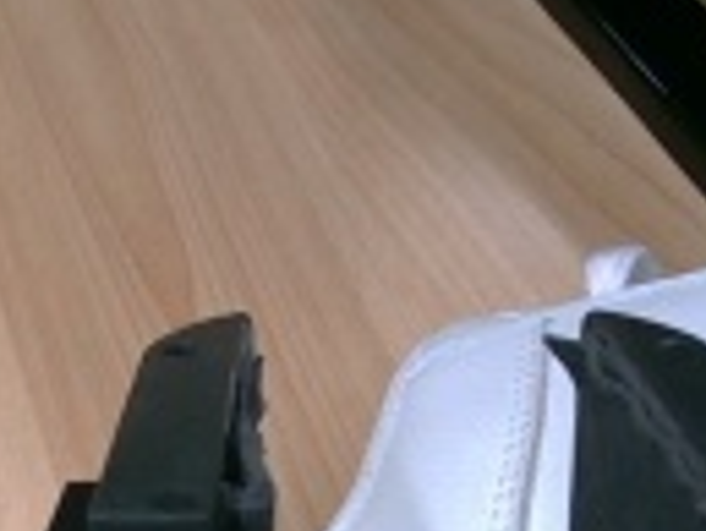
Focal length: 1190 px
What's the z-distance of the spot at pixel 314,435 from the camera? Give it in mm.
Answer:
252 mm
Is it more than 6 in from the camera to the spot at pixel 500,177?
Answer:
Yes
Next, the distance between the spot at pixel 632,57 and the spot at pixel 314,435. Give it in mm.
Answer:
131 mm
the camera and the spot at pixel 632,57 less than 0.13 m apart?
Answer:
No
